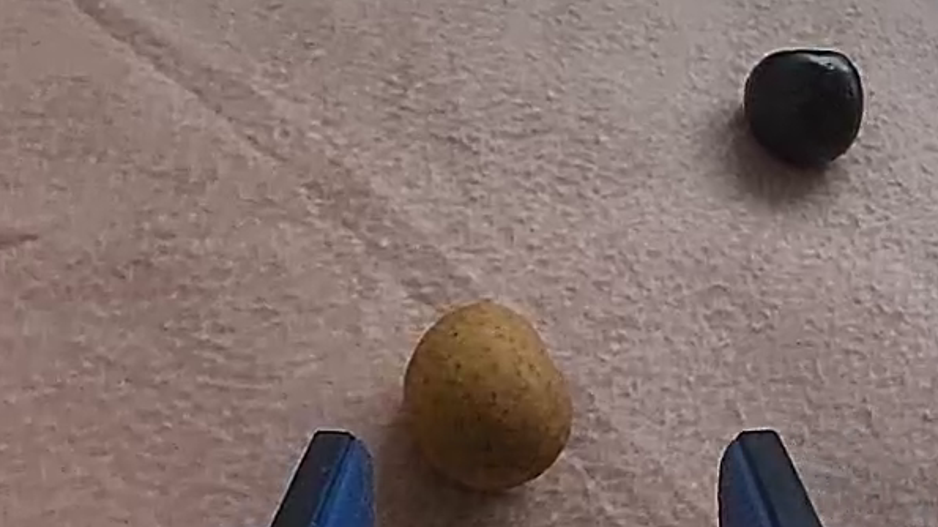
Panning which way, left or right, would be a mistake if you want the pink cloth at (106, 144) centred in the shot?

right

For the longest reach from an image edge to the pink cloth at (106, 144), should the arm enter from the left or right edge?

right

